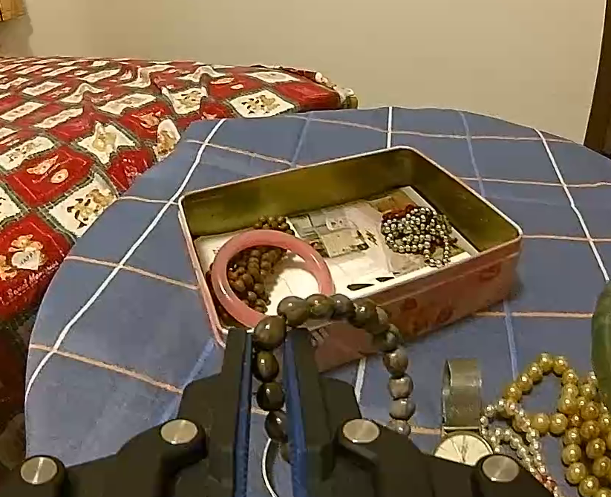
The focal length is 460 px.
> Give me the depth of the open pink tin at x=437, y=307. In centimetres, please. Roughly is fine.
Close to 26 cm.
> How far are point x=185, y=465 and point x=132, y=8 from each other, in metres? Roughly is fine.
Estimated: 2.40 m.
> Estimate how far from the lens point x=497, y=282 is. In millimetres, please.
Roughly 277 mm.
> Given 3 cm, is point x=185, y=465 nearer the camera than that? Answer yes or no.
No.
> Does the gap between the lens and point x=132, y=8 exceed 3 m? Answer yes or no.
No.
